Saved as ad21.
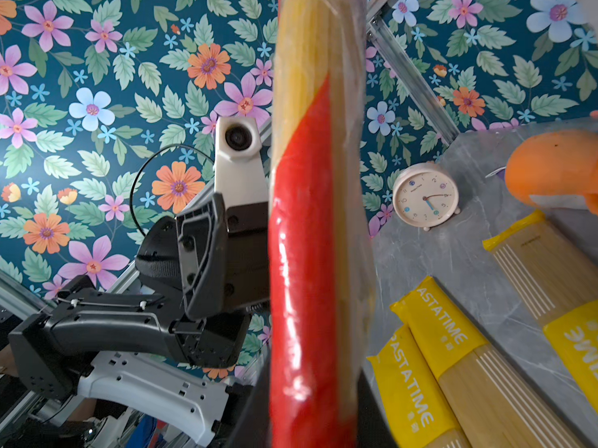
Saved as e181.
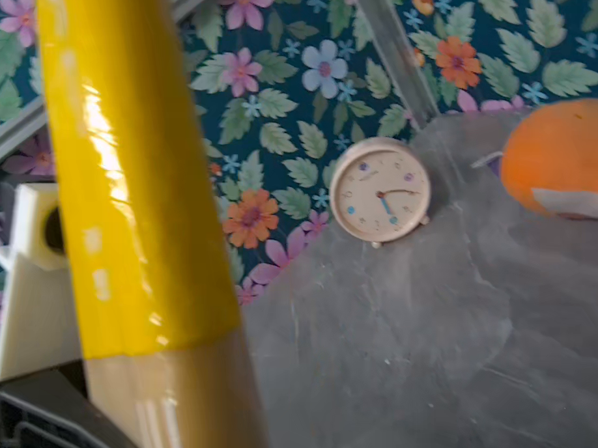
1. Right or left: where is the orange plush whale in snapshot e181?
right
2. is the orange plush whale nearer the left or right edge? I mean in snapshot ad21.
right
